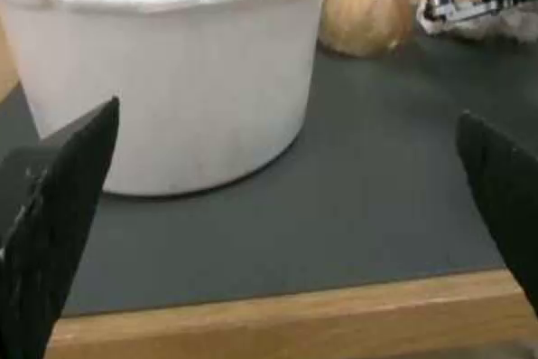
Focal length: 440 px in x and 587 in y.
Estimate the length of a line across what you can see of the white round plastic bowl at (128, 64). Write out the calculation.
Actual size ≈ 16.7 cm
Edge pixels: (19, 73), (313, 50)
Size in the image = √((313 − 19)² + (73 − 50)²) = 295 px
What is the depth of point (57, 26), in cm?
20.3
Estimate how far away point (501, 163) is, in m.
0.107
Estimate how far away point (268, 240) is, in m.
0.218
